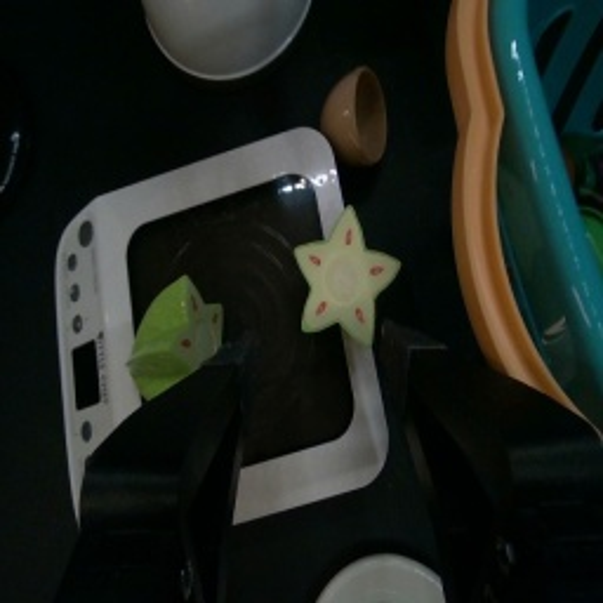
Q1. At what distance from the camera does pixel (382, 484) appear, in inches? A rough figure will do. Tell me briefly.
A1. It's 8 inches away.

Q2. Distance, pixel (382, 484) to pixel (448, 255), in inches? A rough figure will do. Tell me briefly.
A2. Around 4 inches, point to point.

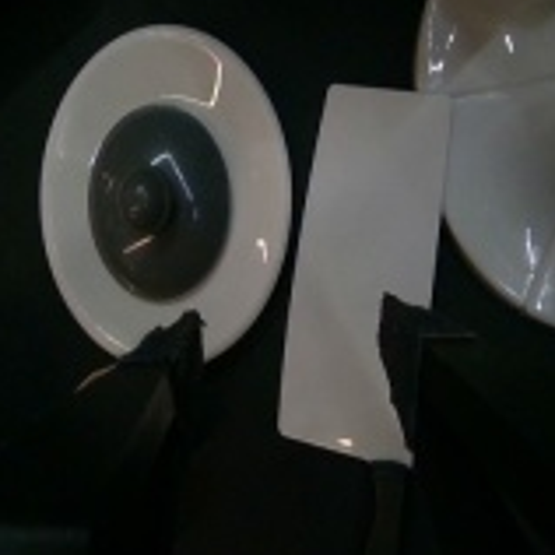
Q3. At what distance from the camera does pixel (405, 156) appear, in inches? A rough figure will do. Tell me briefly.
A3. It's 9 inches away.

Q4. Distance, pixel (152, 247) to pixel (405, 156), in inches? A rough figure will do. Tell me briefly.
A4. Around 4 inches, point to point.

